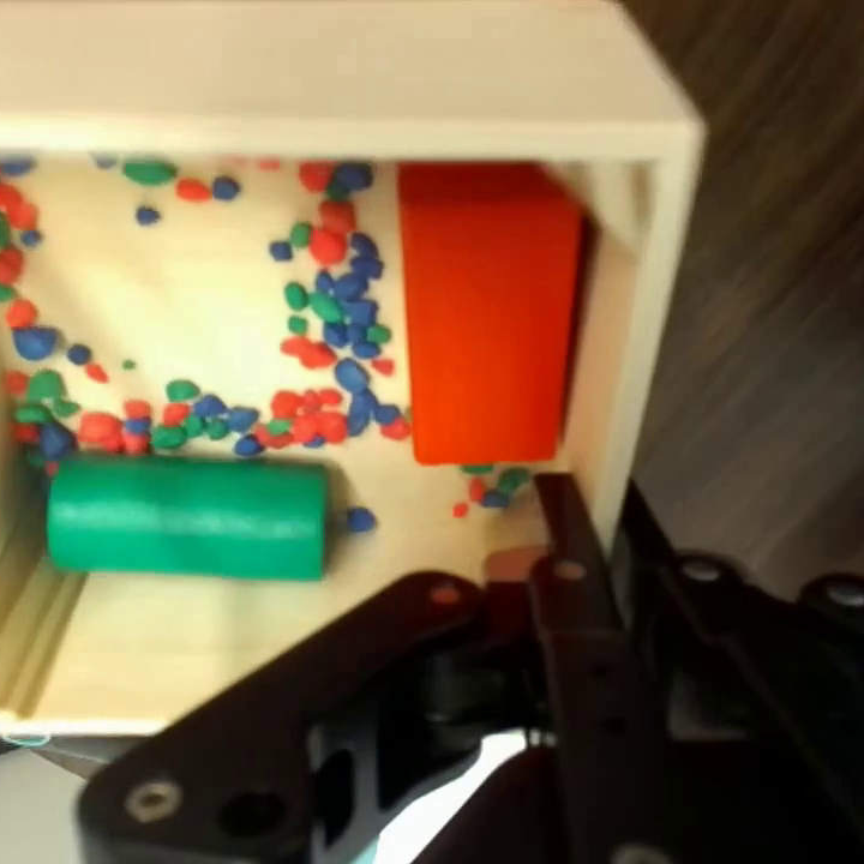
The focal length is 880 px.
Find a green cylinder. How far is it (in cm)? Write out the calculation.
Position in the image: (150, 514)
Endpoints: (48, 510), (324, 522)
Apparent span = √((324 − 48)² + (522 − 510)²) = 276 px
Physical span ≈ 6.1 cm
Distance = focal length × physical span / apparent span = 880 × 6.1 / 276 = 19.4 cm
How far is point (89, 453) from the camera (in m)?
0.204
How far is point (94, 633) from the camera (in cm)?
20.2
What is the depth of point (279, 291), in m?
0.183
